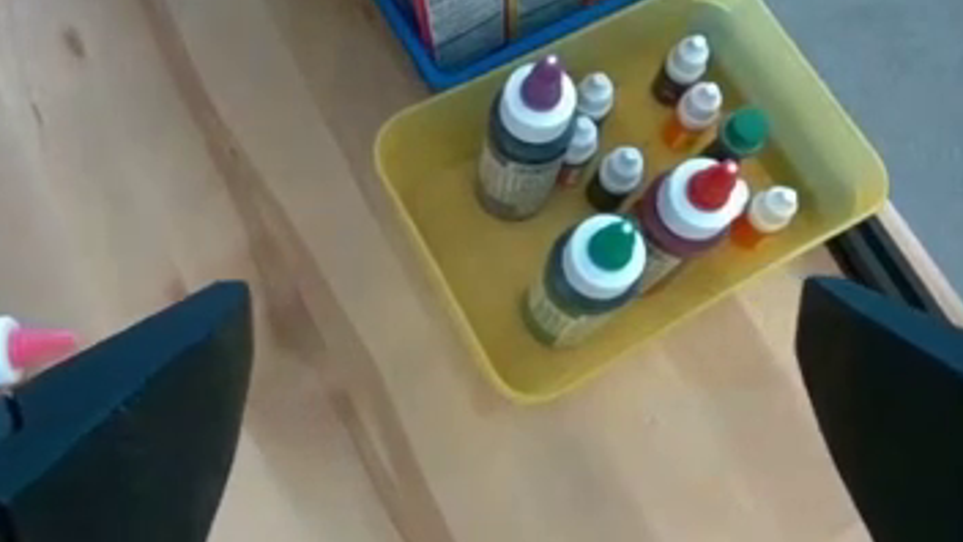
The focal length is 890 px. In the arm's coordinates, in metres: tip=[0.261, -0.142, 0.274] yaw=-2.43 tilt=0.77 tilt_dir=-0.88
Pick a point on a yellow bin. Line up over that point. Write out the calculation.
Yellow bin: at (482, 253)
Where the gripper would land: (465, 501)
Offset right in the image ≈ 0.007 m
Offset up in the image ≈ 0.108 m
Image right, in the arm's axes = (cos(yaw), sin(yaw)) = (cos(-2.43), sin(-2.43)) = (-0.757, -0.653)
Image up, in the arm's axes = (-sin(yaw), cos(yaw)) = (0.653, -0.757)
Move = offset right · image right + offset up · image up = 0.007 · (-0.757, -0.653) + 0.108 · (0.653, -0.757) = (0.065, -0.086) m
Goal = tip + move = (0.261, -0.142) + (0.065, -0.086) = (0.326, -0.228) m
Length of the move = √(0.065² + (-0.086)²) = 0.108 m
Lined up before moving (within 0.02 m)? 0.108 ≥ 0.02, so no
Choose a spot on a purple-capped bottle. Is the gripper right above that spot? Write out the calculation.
Purple-capped bottle: at (537, 97)
Where the gripper would land: (465, 501)
Offset right in the image ≈ 0.022 m
Offset up in the image ≈ 0.131 m
Image right, in the arm's axes = (cos(yaw), sin(yaw)) = (cos(-2.43), sin(-2.43)) = (-0.757, -0.653)
Image up, in the arm's axes = (-sin(yaw), cos(yaw)) = (0.653, -0.757)
Move = offset right · image right + offset up · image up = 0.022 · (-0.757, -0.653) + 0.131 · (0.653, -0.757) = (0.069, -0.114) m
Goal = tip + move = (0.261, -0.142) + (0.069, -0.114) = (0.330, -0.256) m
Length of the move = √(0.069² + (-0.114)²) = 0.133 m
Lined up (within 0.02 m)? 0.133 ≥ 0.02, so no
